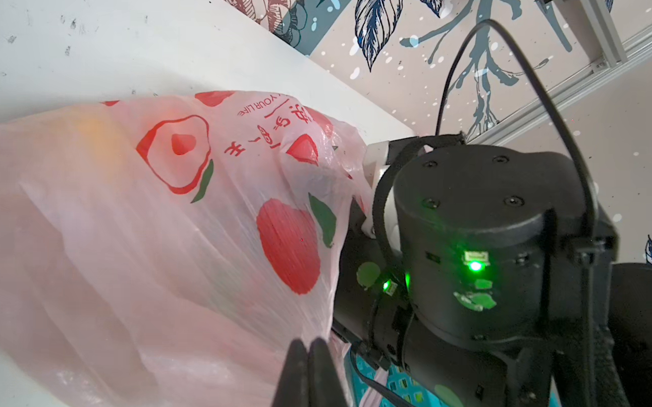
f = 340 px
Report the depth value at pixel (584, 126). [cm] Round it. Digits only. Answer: 81
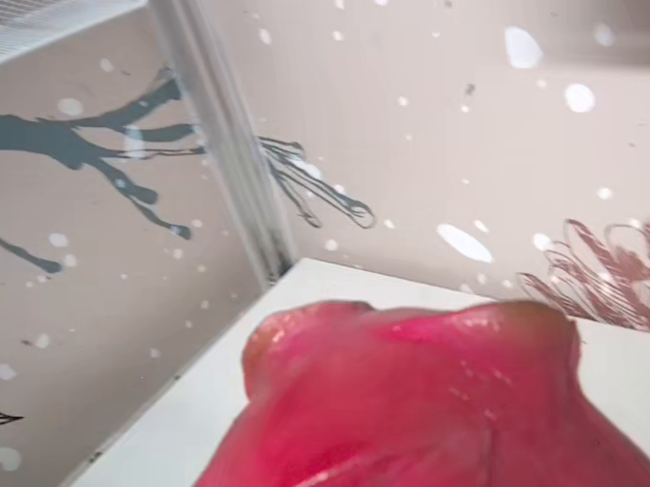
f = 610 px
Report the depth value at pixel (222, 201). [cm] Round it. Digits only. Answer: 78
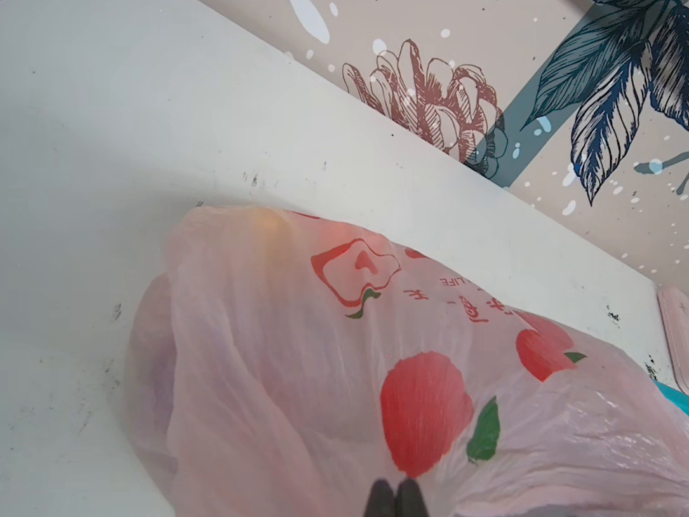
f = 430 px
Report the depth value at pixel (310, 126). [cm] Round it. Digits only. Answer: 50
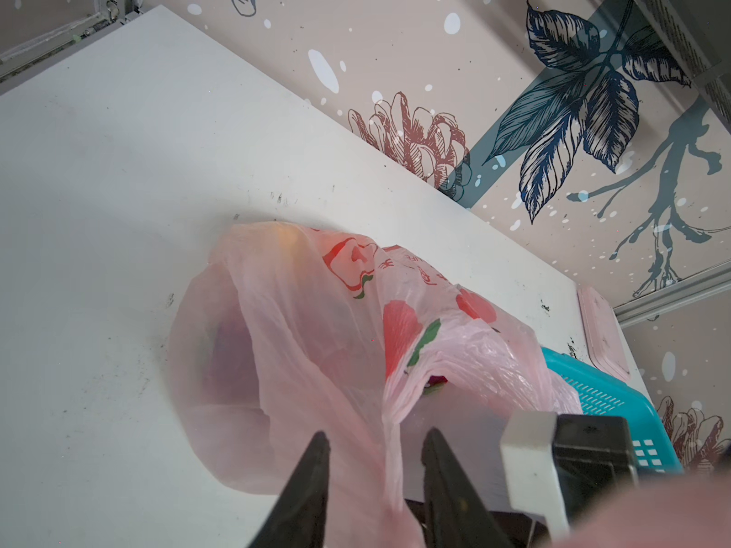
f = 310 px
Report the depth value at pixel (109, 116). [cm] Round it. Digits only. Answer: 31
